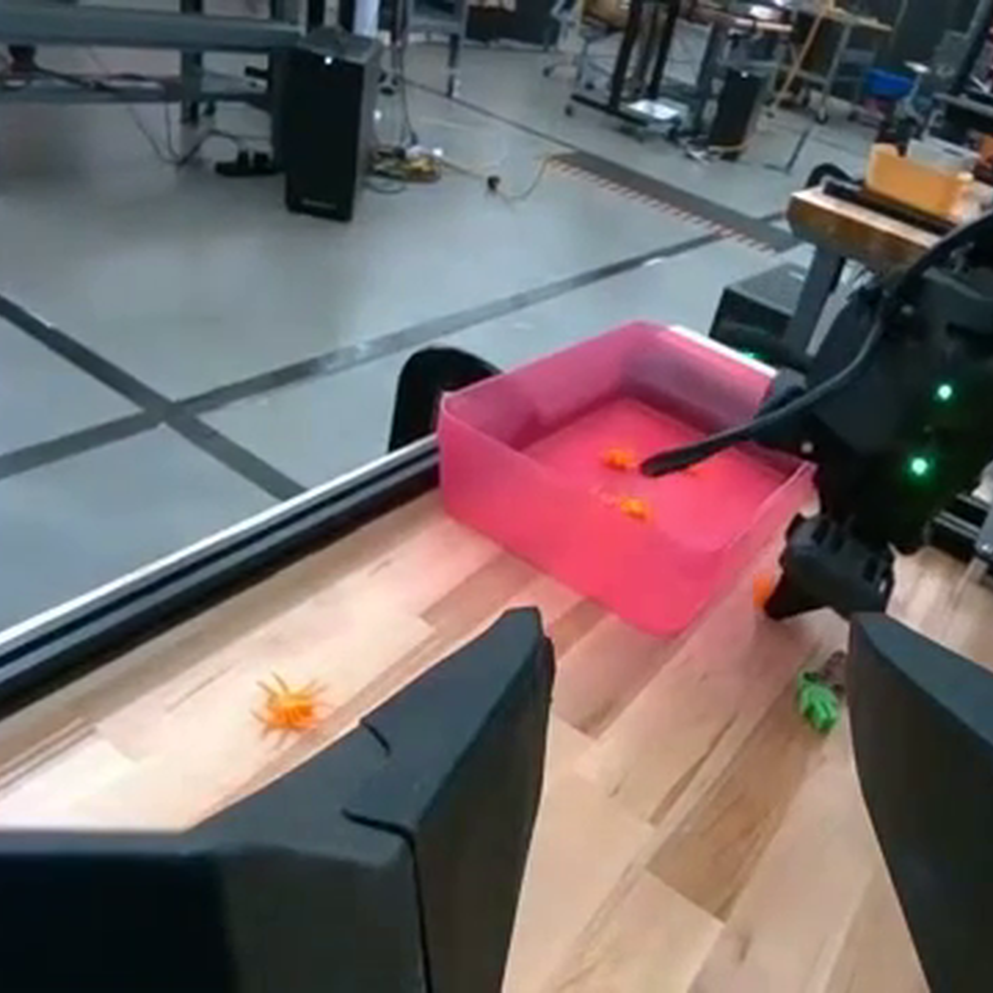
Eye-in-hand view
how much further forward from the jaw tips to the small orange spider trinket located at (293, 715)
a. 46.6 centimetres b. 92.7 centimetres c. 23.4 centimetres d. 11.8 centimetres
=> c
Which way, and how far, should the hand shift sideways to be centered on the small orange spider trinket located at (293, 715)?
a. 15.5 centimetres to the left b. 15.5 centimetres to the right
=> a
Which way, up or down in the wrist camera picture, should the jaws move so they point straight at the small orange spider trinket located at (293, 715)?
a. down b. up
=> a
